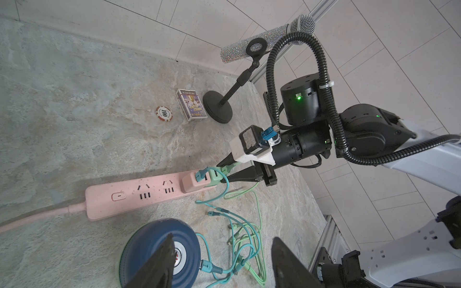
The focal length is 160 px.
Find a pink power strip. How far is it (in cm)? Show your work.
Location: (116, 198)
Edges: (144, 178), (150, 204)
Span in pixels = √((150 - 144)² + (204 - 178)²) = 27 px
Actual span ≈ 4.2 cm
Depth = focal length × actual span / span in pixels = 160 × 4.2 / 27 = 24.9 cm
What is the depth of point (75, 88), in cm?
28.6
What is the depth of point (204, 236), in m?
0.32
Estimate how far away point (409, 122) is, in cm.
25.5
